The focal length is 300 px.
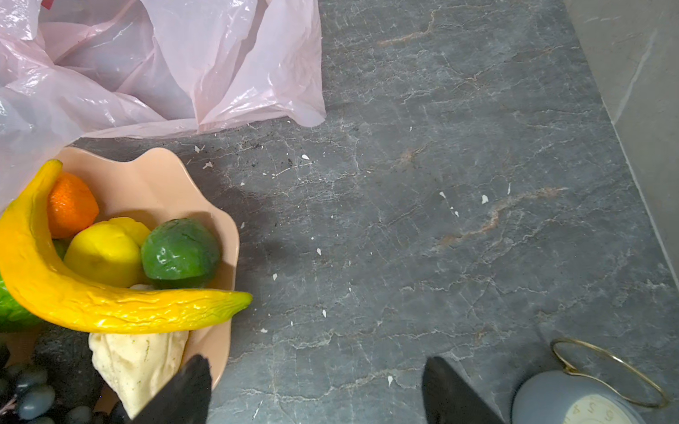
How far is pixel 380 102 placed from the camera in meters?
0.386

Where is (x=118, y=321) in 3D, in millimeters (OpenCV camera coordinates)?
(-135, 62, 178)

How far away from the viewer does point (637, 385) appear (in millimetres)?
308

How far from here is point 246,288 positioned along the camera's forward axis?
0.298 meters

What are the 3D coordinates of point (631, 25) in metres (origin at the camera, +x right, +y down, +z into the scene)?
(0.403, -0.243, 0.440)

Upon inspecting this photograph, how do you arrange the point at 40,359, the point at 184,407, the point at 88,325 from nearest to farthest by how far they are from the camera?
the point at 184,407
the point at 88,325
the point at 40,359

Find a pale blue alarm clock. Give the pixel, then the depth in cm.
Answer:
(593, 421), 24.8 cm

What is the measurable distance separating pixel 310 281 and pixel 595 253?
0.306 meters

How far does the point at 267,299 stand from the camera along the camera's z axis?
0.973 ft

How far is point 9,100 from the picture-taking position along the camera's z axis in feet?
0.794

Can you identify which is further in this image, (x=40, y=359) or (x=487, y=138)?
(x=487, y=138)

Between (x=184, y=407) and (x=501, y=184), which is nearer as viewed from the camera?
(x=184, y=407)

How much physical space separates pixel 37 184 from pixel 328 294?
255 millimetres

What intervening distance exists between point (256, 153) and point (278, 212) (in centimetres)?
7.4

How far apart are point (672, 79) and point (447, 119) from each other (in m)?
0.278

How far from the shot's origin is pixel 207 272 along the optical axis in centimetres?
22.8

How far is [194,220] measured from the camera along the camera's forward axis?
237mm

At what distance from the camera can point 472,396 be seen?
7.7cm
